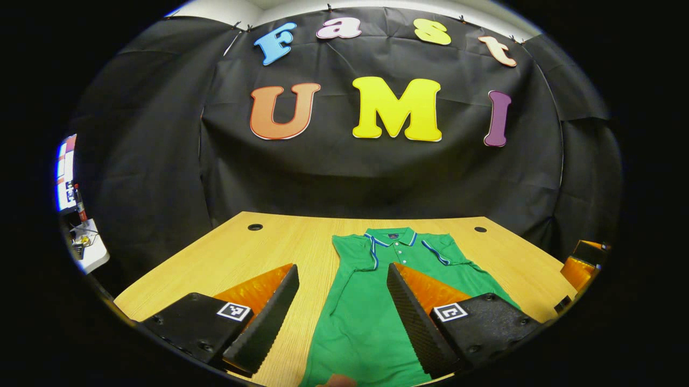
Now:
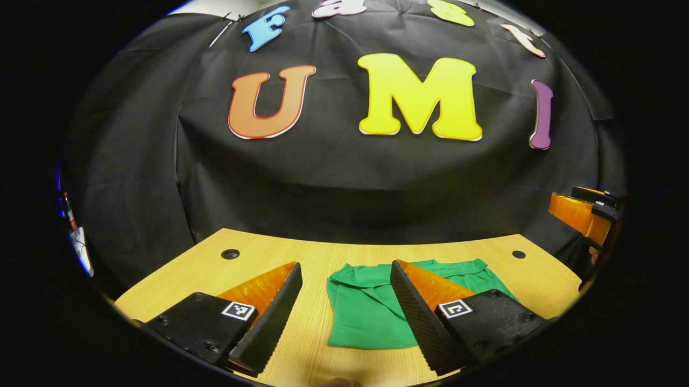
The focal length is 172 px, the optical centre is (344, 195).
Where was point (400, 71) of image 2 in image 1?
[383, 91]
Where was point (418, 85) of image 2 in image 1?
[395, 102]
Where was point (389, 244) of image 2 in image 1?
[376, 219]
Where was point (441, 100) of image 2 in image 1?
[411, 112]
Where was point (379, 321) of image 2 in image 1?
[368, 257]
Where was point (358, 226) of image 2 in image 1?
[351, 204]
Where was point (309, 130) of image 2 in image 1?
[316, 134]
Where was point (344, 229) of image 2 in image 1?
[341, 206]
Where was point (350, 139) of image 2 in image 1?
[345, 141]
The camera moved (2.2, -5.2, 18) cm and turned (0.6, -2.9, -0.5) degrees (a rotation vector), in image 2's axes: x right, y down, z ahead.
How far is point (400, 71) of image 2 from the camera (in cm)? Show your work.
In image 1: (383, 91)
Lens distortion: too large to triangulate
Estimated depth ≈ 34.7 cm
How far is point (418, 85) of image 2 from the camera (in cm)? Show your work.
In image 1: (395, 102)
Lens distortion: too large to triangulate
Estimated depth ≈ 35.0 cm
